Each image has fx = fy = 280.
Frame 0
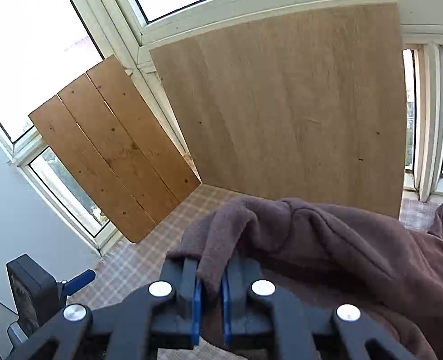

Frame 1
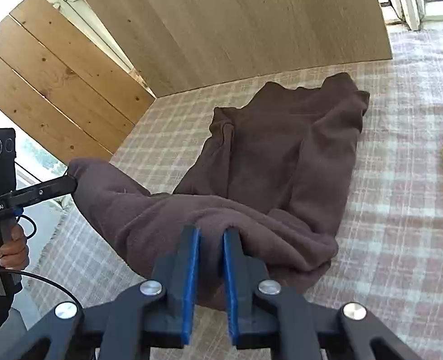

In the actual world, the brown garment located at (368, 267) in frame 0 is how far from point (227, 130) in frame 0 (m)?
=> 0.546
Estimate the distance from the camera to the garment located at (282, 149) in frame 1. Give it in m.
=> 0.329
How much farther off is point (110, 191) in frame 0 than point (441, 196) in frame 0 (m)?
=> 0.211
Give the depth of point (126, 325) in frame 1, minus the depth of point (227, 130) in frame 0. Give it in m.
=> -0.570
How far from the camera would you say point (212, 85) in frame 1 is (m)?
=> 0.569
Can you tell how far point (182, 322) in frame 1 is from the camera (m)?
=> 0.071
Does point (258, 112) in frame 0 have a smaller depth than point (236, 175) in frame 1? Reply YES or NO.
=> NO.
